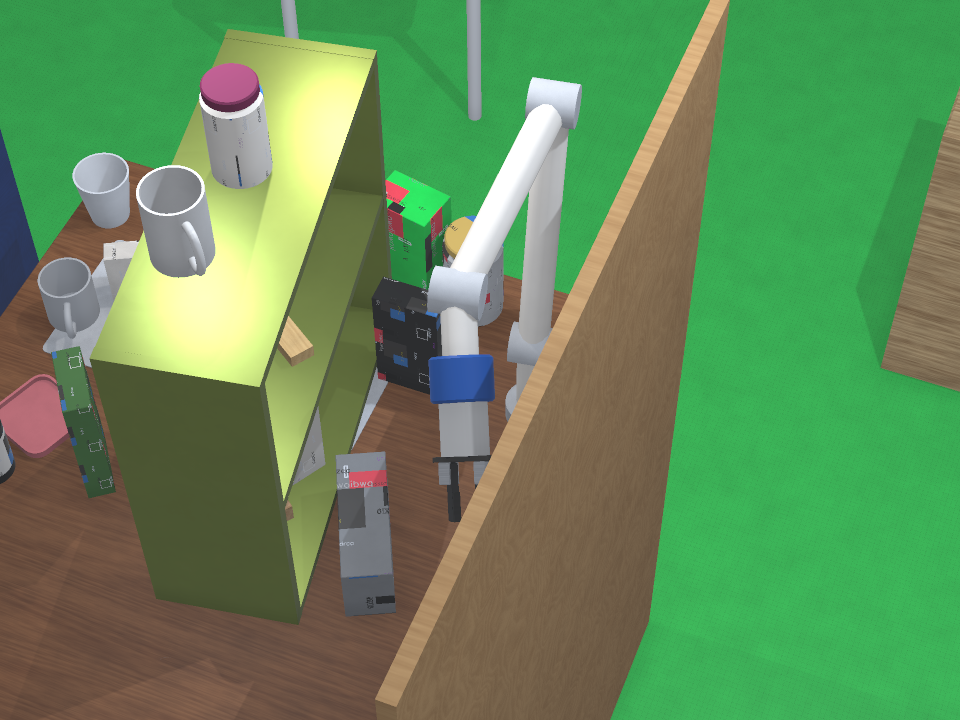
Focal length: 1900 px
the jar at (235, 126) distance to camera ... 2.0 meters
the box at (365, 534) distance to camera ... 2.3 meters
the point at (595, 49) distance to camera ... 4.2 meters
